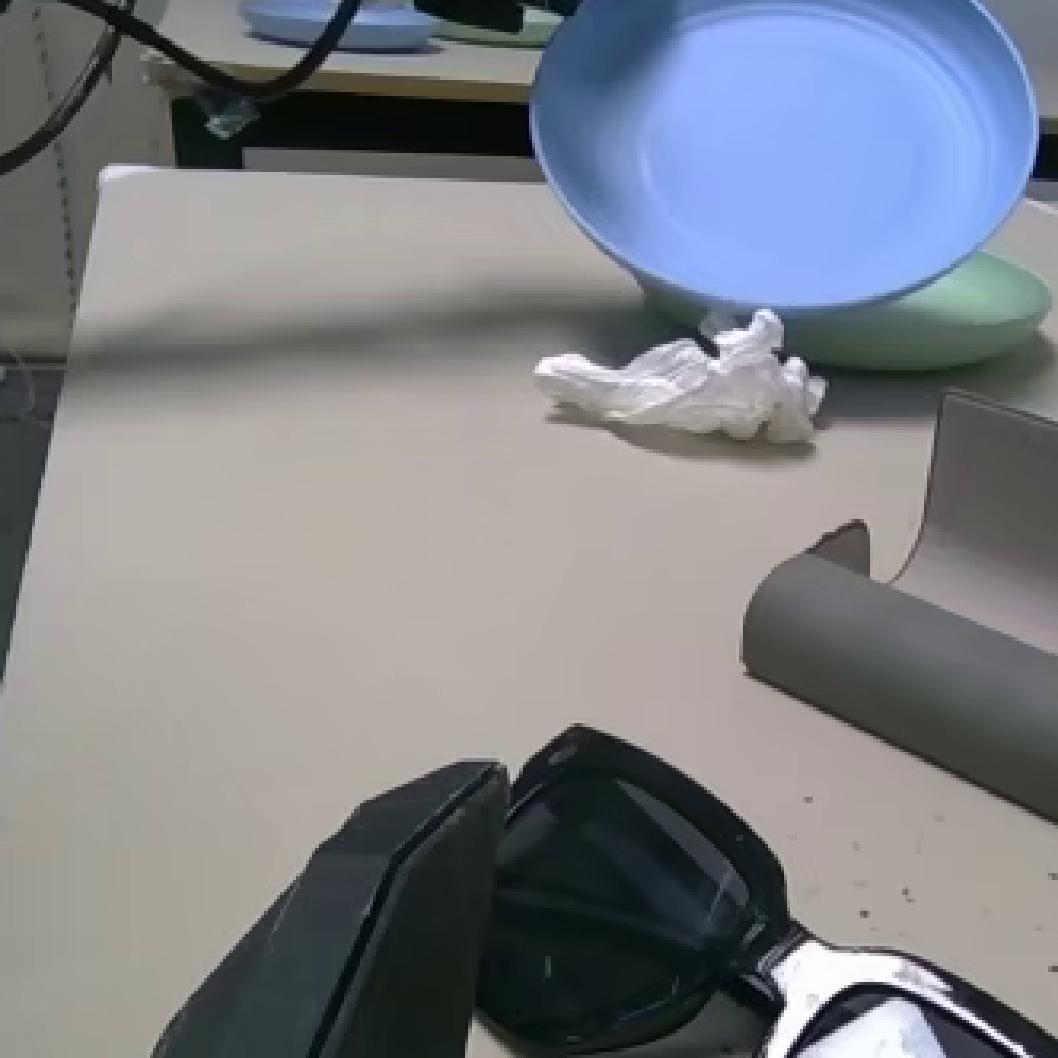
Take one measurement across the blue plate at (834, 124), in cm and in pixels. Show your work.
Actual size ~ 18.0 cm
Edges: (533, 124), (1037, 124)
Size in pixels = 1037 - 533 = 504 px
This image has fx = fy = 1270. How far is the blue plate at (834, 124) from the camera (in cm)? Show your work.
Distance = focal length * actual size / size in pixels = 1270 * 18.0 / 504 = 45.4 cm
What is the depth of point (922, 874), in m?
0.242
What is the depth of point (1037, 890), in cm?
24.2
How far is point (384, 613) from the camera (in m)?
0.296
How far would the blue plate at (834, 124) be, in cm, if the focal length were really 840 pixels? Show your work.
Distance = focal length * actual size / size in pixels = 840 * 18.0 / 504 = 30.0 cm
